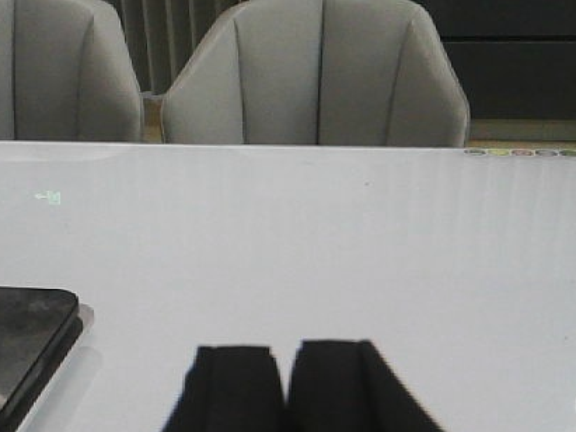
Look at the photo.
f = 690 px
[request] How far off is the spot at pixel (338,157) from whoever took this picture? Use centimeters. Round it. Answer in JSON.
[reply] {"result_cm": 83}
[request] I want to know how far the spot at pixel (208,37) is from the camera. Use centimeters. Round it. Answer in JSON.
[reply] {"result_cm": 113}
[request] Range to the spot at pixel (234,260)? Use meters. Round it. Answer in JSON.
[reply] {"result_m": 0.59}
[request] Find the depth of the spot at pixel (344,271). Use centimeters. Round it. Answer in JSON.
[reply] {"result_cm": 57}
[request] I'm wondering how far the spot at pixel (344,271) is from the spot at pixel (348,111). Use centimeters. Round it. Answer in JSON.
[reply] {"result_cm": 60}
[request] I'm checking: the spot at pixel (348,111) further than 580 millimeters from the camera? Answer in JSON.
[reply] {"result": true}
